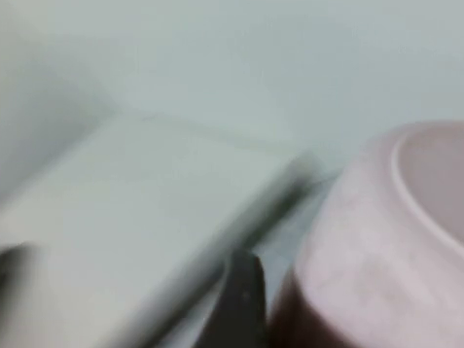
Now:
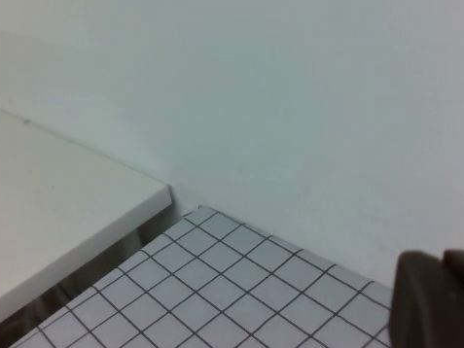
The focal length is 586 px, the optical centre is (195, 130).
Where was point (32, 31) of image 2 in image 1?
[122, 24]
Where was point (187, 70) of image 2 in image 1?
[280, 25]
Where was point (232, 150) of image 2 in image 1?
[356, 101]
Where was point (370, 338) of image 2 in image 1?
out of view
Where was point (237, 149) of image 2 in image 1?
[362, 99]
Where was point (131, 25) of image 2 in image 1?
out of view
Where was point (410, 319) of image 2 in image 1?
on the gripper
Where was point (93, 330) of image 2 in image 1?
hidden
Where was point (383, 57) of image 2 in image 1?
out of view
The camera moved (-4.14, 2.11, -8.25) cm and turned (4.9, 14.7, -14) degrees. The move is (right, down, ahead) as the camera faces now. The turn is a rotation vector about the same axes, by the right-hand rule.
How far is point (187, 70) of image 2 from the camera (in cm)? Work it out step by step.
In image 1: (280, 25)
Lens distortion: small
With the camera's turn undone = (280, 25) rotated by (-4.9, -14.7, 14) degrees = (147, 81)
Parallax in x = 147 - 187 = -40 px
Pixels from centre = 147 - 195 = -48 px
Depth = (focal length × move right - pixels from centre × move ahead) / parallax = (586 × (-4.14) - (-48) × (-8.25)) / (-40) = (-2426.04 - 396) / (-40) = -2822.04 / (-40) = 70.6 cm
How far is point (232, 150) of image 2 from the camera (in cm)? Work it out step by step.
In image 1: (356, 101)
Lens distortion: small
With the camera's turn undone = (356, 101) rotated by (-4.9, -14.7, 14) degrees = (199, 172)
Parallax in x = 199 - 232 = -33 px
Pixels from centre = 199 - 195 = 4 px
Depth = (focal length × move right - pixels from centre × move ahead) / parallax = (586 × (-4.14) - 4 × (-8.25)) / (-33) = (-2426.04 - (-33)) / (-33) = -2393.04 / (-33) = 72.5 cm
